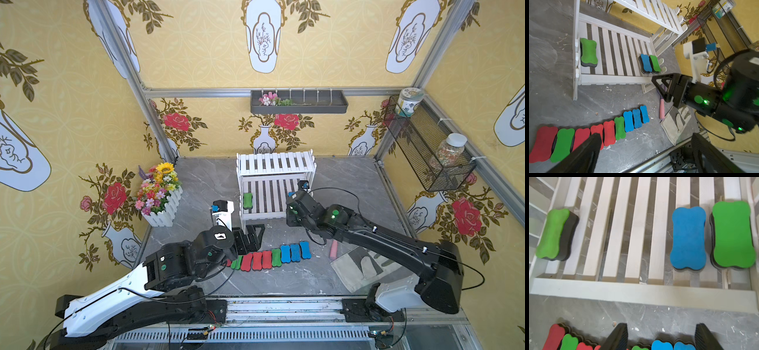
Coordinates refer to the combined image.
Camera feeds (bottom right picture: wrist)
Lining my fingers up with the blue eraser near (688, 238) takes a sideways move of 3 centimetres right.
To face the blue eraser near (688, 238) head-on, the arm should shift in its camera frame up.
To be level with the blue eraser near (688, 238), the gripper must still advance 8 centimetres.
